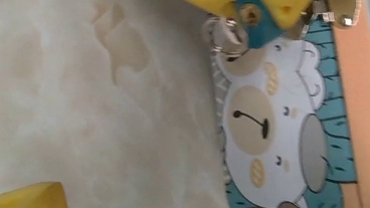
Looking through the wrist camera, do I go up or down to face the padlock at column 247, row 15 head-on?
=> Go up to aim at the padlock at column 247, row 15.
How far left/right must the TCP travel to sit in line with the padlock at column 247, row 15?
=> Roughly 1.0 cm right.
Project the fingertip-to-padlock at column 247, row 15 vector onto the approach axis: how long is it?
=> About 6.3 cm along the axis.
